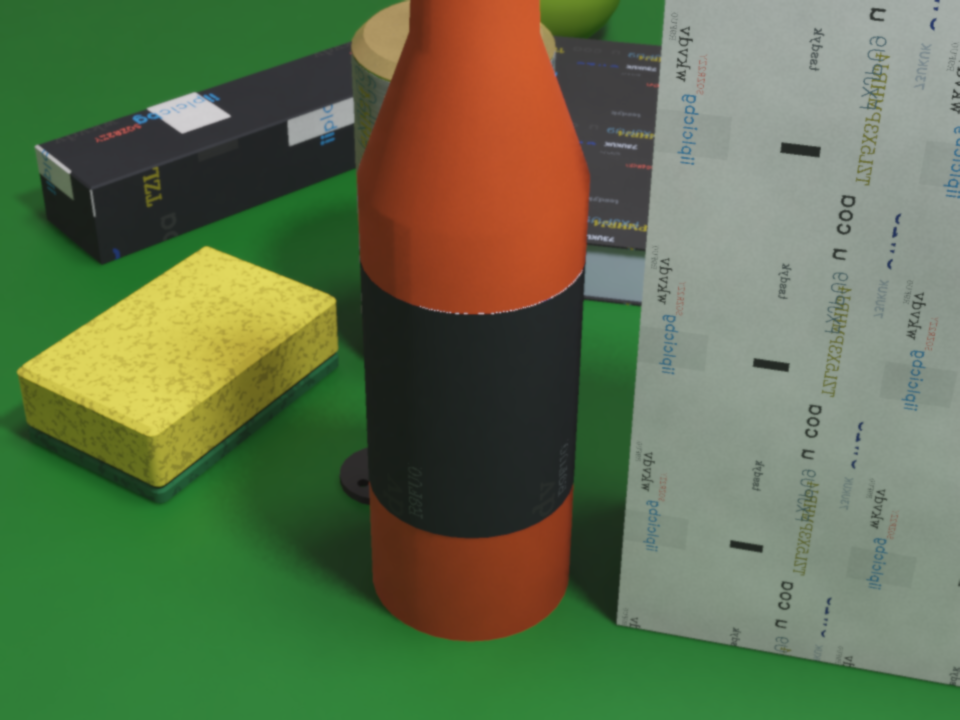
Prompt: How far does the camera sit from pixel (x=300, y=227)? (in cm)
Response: Approx. 67.1 centimetres.

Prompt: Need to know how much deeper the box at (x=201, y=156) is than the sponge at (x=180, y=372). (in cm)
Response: Approx. 11.5 centimetres.

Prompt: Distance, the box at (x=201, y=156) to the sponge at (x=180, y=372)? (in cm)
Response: Approx. 14.3 centimetres.

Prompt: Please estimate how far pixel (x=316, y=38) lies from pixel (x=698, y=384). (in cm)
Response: Approx. 44.0 centimetres.

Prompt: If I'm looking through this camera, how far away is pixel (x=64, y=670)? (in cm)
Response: Approx. 47.2 centimetres.

